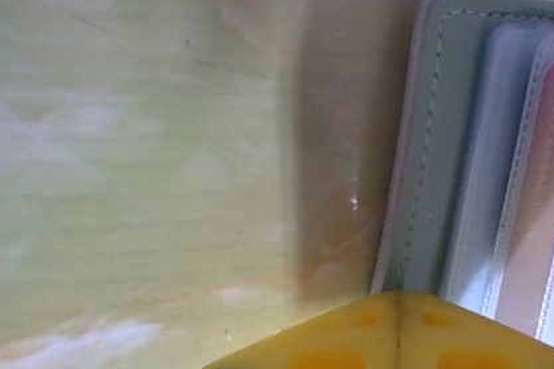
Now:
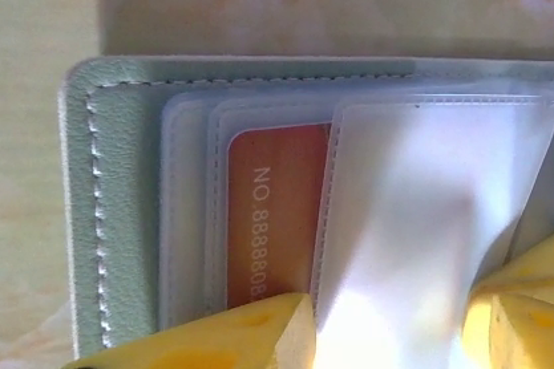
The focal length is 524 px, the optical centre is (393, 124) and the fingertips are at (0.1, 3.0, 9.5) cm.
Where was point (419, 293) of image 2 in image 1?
out of view
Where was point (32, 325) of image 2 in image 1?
[351, 234]
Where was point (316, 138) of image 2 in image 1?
out of view
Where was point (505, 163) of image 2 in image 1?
out of view
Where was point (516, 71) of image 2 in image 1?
out of view
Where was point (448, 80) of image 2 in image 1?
out of view
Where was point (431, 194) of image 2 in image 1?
out of view
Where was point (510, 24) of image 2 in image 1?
out of view
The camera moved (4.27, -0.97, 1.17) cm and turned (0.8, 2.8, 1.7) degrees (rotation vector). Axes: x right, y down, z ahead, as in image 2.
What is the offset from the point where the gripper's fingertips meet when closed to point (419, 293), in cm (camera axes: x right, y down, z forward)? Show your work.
Match in image 1: out of view, so can't triangulate
Estimated depth: about 11.1 cm
Right of the camera = (x - centre x) * depth / focal length = (419 - 393) * 11.1 / 524 = 0.6 cm
Down from the camera = (y - centre y) * depth / focal length = (293 - 124) * 11.1 / 524 = 3.6 cm
Offset = (right, down, depth) - fingertips = (0.6, 3.6, 11.1) - (0.1, 3.0, 9.5) = (0.5, 0.6, 1.6) cm
Between the fingers? maybe
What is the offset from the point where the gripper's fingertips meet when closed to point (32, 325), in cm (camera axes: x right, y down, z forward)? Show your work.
Match in image 1: (351, 234)
Lens distortion: small
Without the rotation = (351, 234) rotated by (-0.8, -2.8, -1.7) degrees = (328, 244)
Disparity in x = 328 - 32 = 296 px
Pixels from centre = 328 - 393 = -65 px
Depth = (focal length * move right - pixels from centre * move ahead) / disparity = (524 * 4.27 - (-65) * 1.17) / 296 = (2237.48 - (-76.05)) / 296 = 2313.53 / 296 = 7.8 cm
Right of the camera = (x - centre x) * depth / focal length = (32 - 393) * 7.8 / 524 = -5.4 cm
Down from the camera = (y - centre y) * depth / focal length = (325 - 124) * 7.8 / 524 = 3.0 cm
Offset = (right, down, depth) - fingertips = (-5.4, 3.0, 7.8) - (0.1, 3.0, 9.5) = (-5.5, 0.0, -1.7) cm
Between the fingers? no
